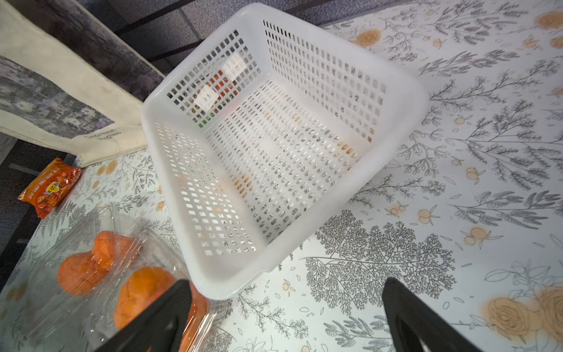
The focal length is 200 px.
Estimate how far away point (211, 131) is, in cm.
40.9
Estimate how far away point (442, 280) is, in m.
0.197
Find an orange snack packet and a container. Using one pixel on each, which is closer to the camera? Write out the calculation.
Orange snack packet: pixel (49, 187), depth ~ 49.9 cm
Container: pixel (278, 118), depth ~ 35.7 cm
Compare the depths: 35.7 < 49.9
Closer to the camera: container
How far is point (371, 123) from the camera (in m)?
0.241
